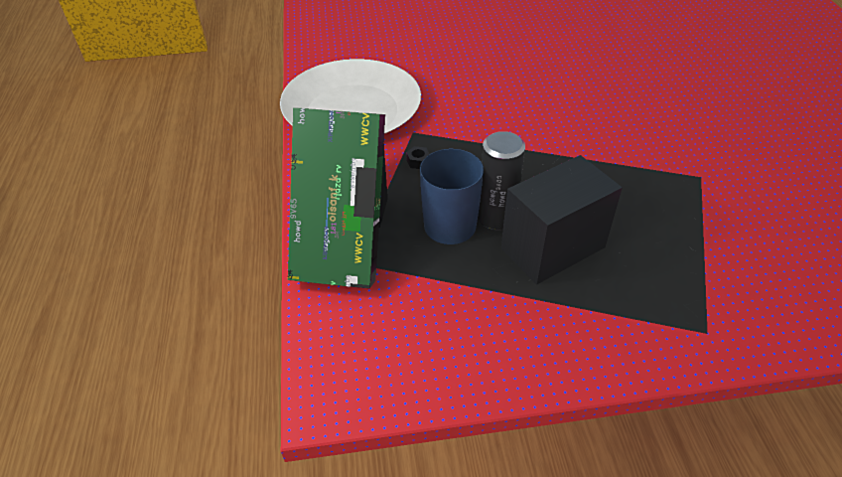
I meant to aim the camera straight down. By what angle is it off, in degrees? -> 43
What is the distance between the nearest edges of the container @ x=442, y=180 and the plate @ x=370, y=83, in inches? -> 6.2
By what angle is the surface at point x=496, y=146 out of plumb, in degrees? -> 89
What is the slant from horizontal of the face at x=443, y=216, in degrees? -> 88
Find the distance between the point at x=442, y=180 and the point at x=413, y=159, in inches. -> 4.0
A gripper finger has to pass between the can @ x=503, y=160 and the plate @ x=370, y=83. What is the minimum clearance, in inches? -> 7.8
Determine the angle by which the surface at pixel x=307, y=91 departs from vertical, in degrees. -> 56
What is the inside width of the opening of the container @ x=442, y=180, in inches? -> 3.1
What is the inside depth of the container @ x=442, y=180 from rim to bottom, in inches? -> 3.7
